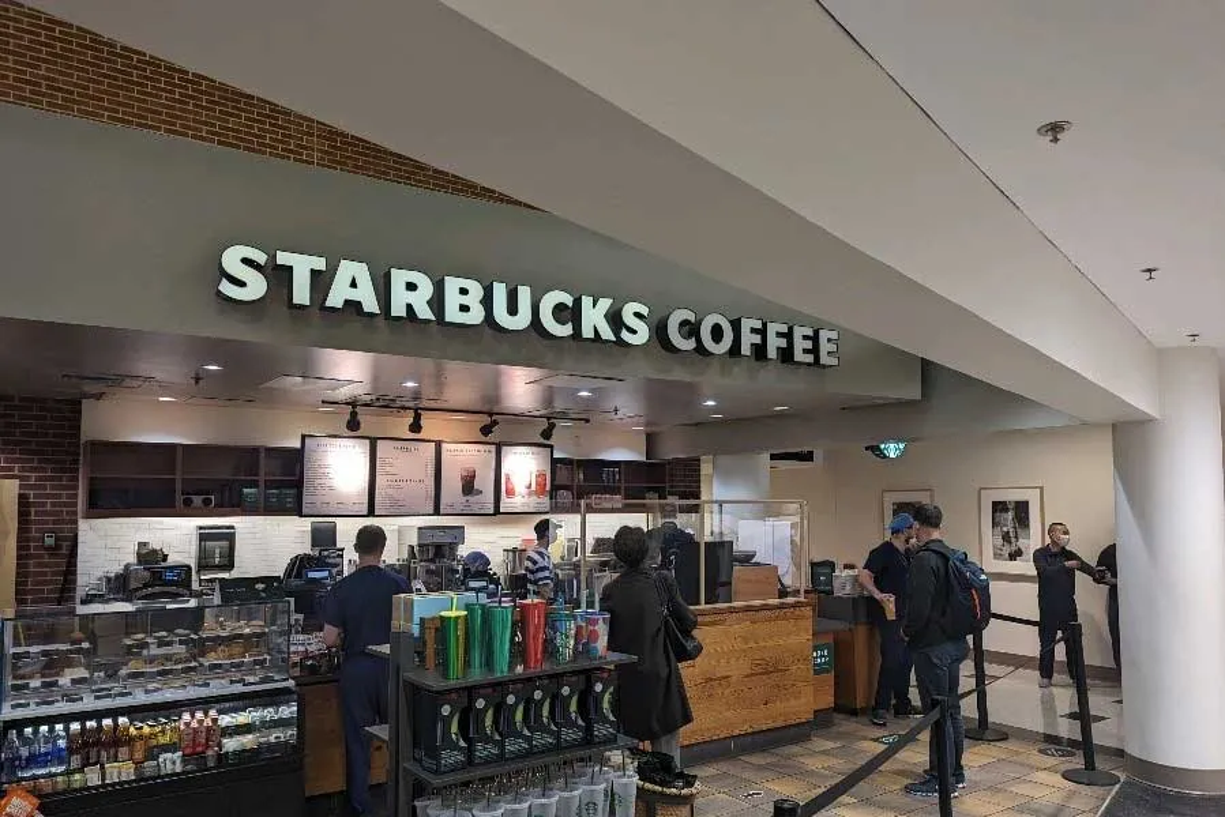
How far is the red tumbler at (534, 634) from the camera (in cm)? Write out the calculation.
Opposite edges: (533, 599), (537, 669)
Physical size ≈ 28.9 cm
Apparent size = √((537 - 533)² + (669 - 599)²) = 70 px
Focal length ≈ 940 px
Depth = focal length × physical size / apparent size = 940 × 28.9 / 70 = 388.1 cm
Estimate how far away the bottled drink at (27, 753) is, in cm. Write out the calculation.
Opposite edges: (29, 727), (25, 775)
Physical size ≈ 21.5 cm
Apparent size = √((29 - 25)² + (775 - 727)²) = 48 px
Depth = focal length × physical size / apparent size = 940 × 21.5 / 48 = 421.0 cm
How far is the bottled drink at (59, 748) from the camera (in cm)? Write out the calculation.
Opposite edges: (59, 723), (59, 772)
Physical size ≈ 22.1 cm
Apparent size = 772 - 723 = 49 px
Depth = focal length × physical size / apparent size = 940 × 22.1 / 49 = 424.0 cm
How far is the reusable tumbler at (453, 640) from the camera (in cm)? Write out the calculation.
Opposite edges: (453, 609), (453, 679)
Physical size ≈ 27.4 cm
Apparent size = 679 - 609 = 70 px
Depth = focal length × physical size / apparent size = 940 × 27.4 / 70 = 367.9 cm
